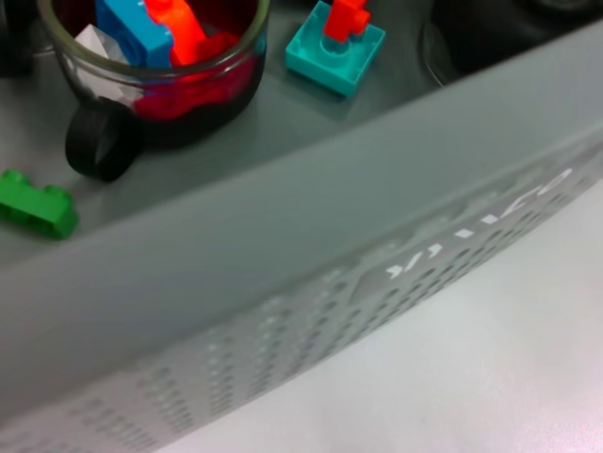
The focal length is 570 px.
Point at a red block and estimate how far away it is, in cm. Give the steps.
Location: (349, 18)
Edges: (327, 21), (368, 21)
Apparent size = 368 − 327 = 41 px
Physical size ≈ 1.7 cm
Depth = focal length × physical size / apparent size = 570 × 1.7 / 41 = 23.6 cm
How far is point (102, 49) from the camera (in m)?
0.21
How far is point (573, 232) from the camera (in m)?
0.23
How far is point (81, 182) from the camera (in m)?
0.21
